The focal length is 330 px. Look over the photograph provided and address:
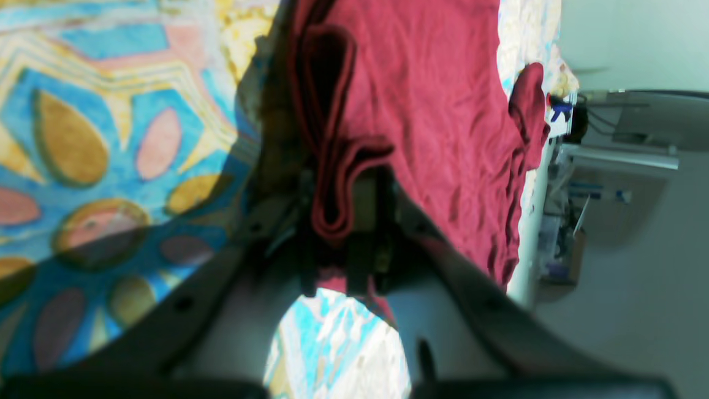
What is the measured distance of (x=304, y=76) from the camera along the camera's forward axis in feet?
0.44

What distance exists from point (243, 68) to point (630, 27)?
866mm

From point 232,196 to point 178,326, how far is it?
0.290 ft

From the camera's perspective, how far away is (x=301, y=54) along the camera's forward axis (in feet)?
0.44

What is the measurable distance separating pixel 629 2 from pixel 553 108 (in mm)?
226

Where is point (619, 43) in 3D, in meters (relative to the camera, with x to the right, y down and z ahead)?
(0.565, -0.332, 0.716)

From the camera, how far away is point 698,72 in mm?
717

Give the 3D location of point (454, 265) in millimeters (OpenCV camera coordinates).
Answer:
(23, 15, 76)

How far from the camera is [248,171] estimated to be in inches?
5.59

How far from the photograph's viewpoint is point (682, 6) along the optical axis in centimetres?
61.2

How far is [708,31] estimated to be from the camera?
637mm

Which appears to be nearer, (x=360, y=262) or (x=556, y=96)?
(x=360, y=262)

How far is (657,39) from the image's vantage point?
0.68 metres

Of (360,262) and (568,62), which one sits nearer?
(360,262)

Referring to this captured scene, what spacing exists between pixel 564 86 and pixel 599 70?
8.1 centimetres

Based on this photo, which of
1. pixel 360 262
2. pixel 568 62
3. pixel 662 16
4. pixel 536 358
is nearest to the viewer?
pixel 536 358

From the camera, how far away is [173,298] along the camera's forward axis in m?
0.07

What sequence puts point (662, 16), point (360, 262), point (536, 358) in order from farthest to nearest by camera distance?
point (662, 16) → point (360, 262) → point (536, 358)

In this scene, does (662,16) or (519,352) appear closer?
(519,352)

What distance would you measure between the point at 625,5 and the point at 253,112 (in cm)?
83.3

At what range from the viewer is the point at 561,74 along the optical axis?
2.559ft

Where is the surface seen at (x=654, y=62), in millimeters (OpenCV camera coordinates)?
(653, -298, 731)

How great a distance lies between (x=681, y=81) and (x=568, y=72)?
232 millimetres
